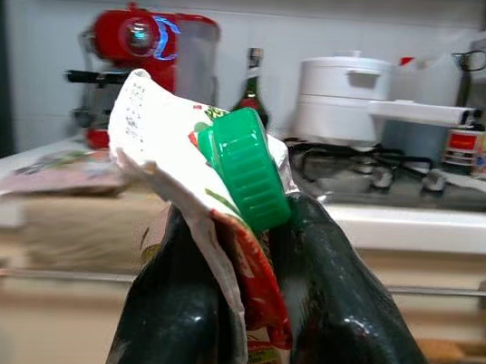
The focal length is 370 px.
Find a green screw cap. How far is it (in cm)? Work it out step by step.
Pixel: (233, 144)
Edge pixels: (223, 181), (273, 161)
Size in pixels = √((273 - 223)² + (181 - 161)²) = 54 px
True size ≈ 1.1 cm
Depth = focal length × true size / size in pixels = 370 × 1.1 / 54 = 7.5 cm
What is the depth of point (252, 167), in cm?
7.1
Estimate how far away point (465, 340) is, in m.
0.48
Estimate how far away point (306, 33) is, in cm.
89.9
